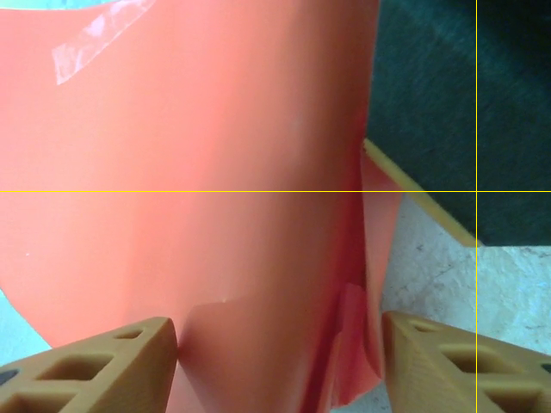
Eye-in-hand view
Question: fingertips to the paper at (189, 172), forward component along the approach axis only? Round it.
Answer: About 4 cm

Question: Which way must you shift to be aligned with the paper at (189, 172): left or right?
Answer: Left

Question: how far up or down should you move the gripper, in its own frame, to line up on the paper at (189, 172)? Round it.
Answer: Up by 3 cm

